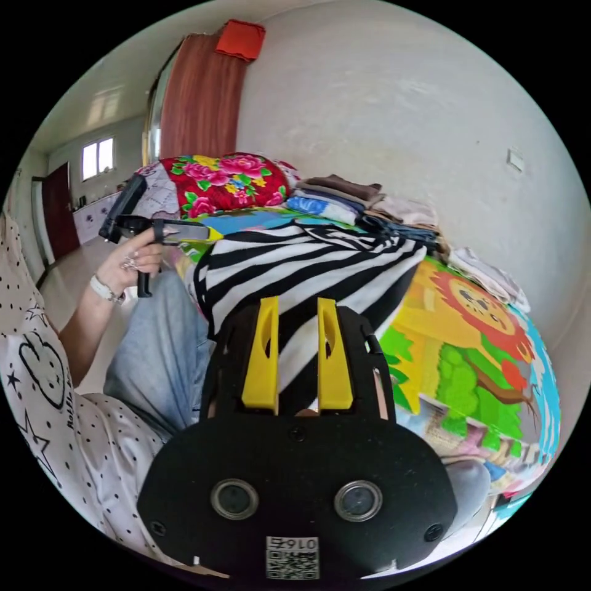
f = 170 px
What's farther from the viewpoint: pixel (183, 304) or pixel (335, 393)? pixel (183, 304)
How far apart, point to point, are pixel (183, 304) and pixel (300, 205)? 0.790 meters
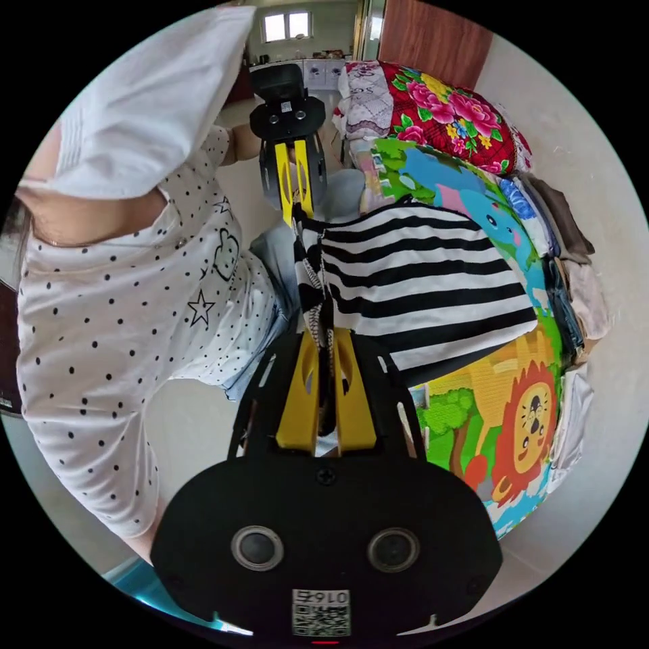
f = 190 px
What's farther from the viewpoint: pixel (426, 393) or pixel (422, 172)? pixel (422, 172)
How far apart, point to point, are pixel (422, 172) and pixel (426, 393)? 0.716 meters
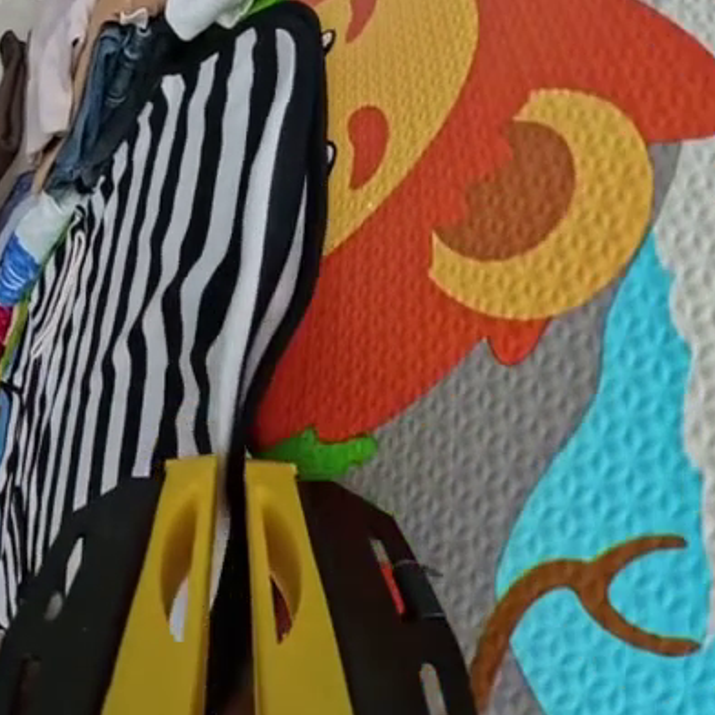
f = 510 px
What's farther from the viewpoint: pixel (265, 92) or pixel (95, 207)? pixel (95, 207)
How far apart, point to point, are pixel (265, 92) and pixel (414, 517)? 0.314 meters
